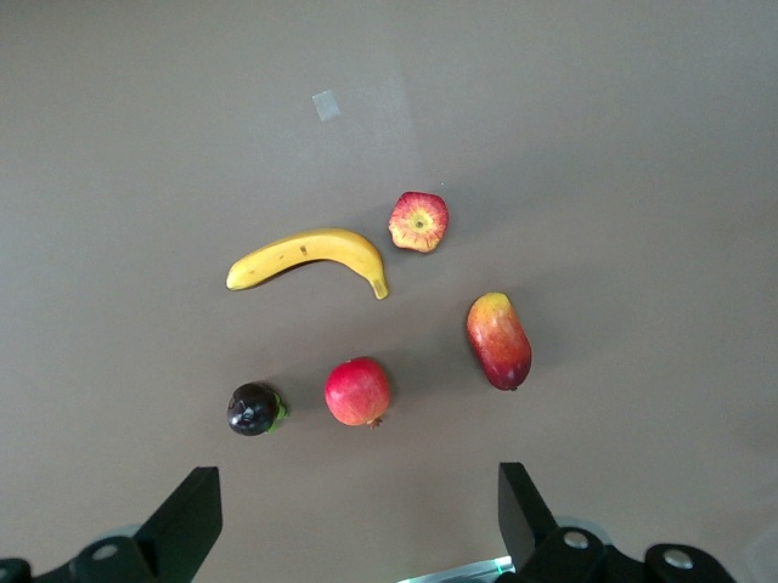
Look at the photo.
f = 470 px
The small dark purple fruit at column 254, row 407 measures 7.0cm across.
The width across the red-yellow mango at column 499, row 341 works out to 6.4cm.
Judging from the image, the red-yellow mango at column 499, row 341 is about 11.5cm long.
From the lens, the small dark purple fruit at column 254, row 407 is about 55.1cm away.
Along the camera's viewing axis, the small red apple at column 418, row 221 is 50.6cm out.
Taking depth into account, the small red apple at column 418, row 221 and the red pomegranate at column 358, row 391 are 20.3cm apart.
